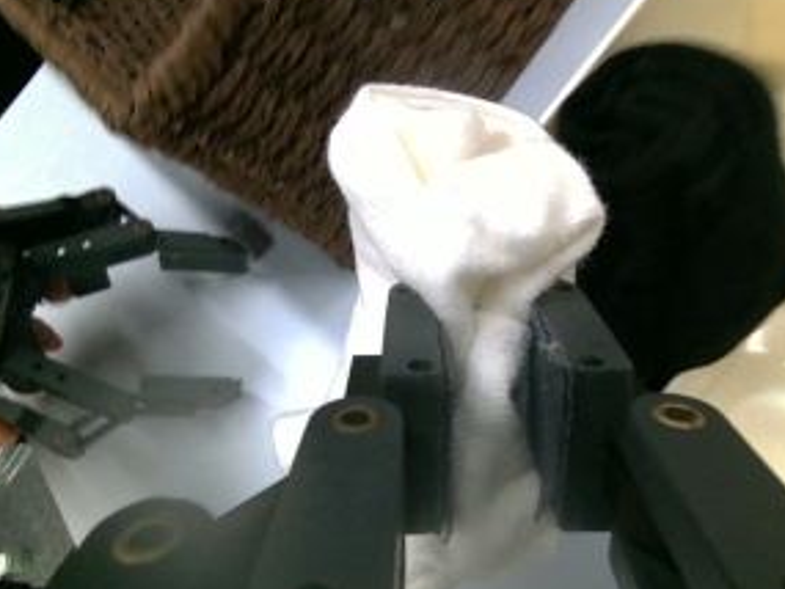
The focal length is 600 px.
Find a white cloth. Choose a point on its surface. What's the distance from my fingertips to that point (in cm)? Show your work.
Where the fingertips would meet: at (473, 323), depth ~ 11.2 cm
White cloth: at (477, 213), depth ~ 8.1 cm
Ahead = object depth - fingertip depth = 8.1 - 11.2 = -3.1 cm
Right of the fingertips ~ -0.2 cm
Down from the fingertips ~ -1.7 cm
Straight-line distance = sqrt(ahead**2 + right**2 + down**2) = sqrt((-3.1)**2 + (-0.2)**2 + (-1.7)**2) = 3.5 cm
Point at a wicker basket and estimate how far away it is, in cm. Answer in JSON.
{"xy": [218, 53], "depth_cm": 16.2}
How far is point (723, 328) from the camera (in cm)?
13.1
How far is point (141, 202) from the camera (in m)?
0.348
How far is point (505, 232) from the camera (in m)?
0.081
